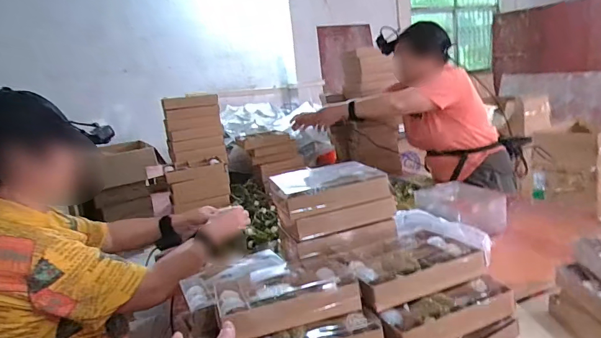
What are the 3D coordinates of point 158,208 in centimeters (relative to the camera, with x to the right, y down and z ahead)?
(-78.9, 21.9, 228.5)

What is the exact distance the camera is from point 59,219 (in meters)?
1.06

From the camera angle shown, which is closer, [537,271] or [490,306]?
[490,306]

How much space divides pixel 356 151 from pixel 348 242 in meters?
1.37

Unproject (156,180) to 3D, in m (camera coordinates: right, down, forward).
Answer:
(-0.987, 0.079, 2.821)

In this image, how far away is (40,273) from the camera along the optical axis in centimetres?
83.3

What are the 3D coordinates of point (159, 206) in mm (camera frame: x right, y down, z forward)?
(-787, 210, 2299)

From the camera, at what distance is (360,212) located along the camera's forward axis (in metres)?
0.83

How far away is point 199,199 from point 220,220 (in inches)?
15.11

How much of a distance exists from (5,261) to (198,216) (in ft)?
1.79

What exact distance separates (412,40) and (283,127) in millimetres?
1457

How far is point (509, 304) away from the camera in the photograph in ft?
2.08

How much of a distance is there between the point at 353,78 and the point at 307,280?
1.57m

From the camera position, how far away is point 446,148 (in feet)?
5.65

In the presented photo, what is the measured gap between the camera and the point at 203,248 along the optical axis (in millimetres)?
1133

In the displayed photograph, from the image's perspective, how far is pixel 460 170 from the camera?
67.82 inches

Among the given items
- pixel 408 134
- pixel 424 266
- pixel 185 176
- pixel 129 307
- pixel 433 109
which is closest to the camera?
pixel 424 266

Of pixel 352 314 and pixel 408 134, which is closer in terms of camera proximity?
pixel 352 314

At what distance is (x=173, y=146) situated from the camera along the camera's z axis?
1776 millimetres

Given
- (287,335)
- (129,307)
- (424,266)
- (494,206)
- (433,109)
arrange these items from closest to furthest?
1. (287,335)
2. (424,266)
3. (129,307)
4. (494,206)
5. (433,109)

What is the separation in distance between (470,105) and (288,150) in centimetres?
85.2

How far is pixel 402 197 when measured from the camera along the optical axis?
5.376 ft

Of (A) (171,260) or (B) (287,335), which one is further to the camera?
(A) (171,260)
